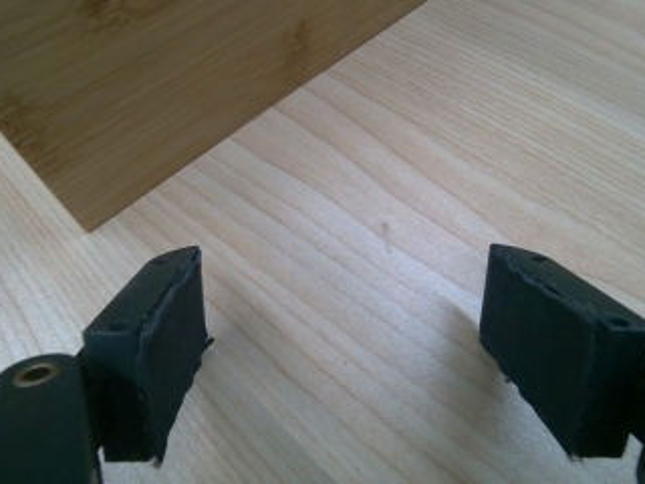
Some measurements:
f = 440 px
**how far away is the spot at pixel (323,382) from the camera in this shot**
4.0 in, roughly.

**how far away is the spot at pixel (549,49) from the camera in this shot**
6.4 in, roughly.

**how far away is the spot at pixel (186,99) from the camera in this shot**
4.6 in, roughly.

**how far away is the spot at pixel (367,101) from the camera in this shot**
5.8 in, roughly.

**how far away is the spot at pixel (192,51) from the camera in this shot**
4.3 in, roughly.

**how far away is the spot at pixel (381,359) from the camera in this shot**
4.1 in, roughly.

